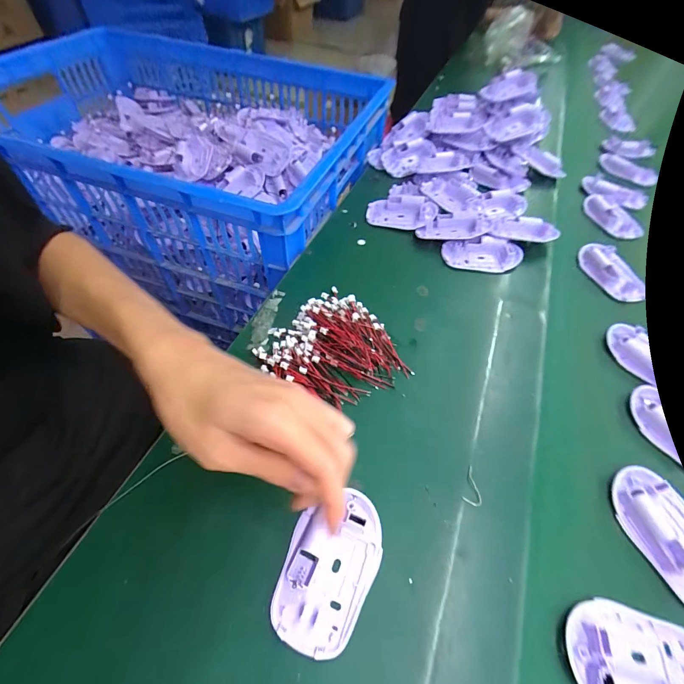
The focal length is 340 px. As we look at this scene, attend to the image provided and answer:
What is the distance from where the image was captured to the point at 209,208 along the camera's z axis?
40.1 cm

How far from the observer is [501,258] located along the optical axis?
1.381ft

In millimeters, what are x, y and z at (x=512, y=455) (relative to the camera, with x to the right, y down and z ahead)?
(144, 96, 285)

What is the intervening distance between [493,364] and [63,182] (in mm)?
589

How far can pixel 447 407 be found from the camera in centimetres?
31.3

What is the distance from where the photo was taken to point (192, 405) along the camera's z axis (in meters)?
0.191

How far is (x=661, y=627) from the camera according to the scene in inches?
8.93

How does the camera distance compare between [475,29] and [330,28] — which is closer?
[475,29]

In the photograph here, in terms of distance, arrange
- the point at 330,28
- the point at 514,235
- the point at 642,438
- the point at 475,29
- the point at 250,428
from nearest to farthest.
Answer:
the point at 250,428 < the point at 642,438 < the point at 514,235 < the point at 475,29 < the point at 330,28

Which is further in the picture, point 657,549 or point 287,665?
point 657,549

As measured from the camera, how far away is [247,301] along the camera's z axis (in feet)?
1.792

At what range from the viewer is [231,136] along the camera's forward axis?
54.1cm

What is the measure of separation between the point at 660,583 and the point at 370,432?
0.233 m

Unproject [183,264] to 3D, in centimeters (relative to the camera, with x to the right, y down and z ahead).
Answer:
(-24.7, -12.0, 52.6)

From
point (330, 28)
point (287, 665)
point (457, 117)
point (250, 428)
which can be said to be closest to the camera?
point (250, 428)

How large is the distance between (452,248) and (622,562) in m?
0.344

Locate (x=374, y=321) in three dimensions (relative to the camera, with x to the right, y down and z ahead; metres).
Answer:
(0.035, -0.022, 0.365)

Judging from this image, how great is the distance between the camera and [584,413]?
312mm

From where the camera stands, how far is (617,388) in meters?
0.334

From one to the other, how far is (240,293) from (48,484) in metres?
0.331

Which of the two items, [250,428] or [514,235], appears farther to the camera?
[514,235]

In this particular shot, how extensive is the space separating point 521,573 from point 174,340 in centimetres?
29.1

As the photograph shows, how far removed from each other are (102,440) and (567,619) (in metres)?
0.408
